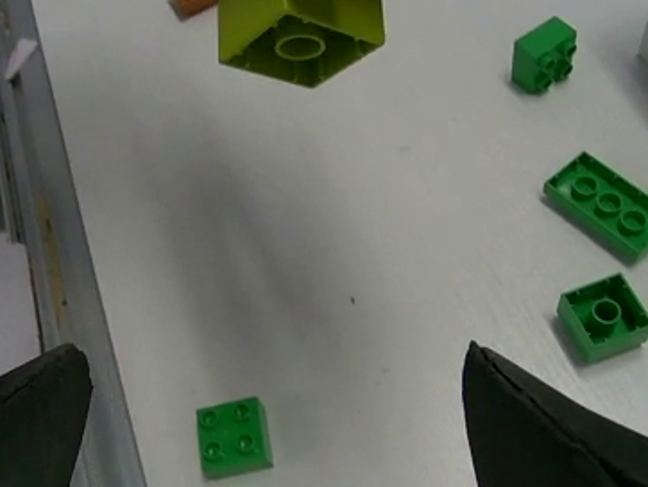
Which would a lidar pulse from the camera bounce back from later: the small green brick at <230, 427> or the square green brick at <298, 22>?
the small green brick
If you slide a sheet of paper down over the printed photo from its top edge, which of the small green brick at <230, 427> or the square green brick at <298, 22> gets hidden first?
the square green brick
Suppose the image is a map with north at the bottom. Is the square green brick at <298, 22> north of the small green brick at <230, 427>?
no
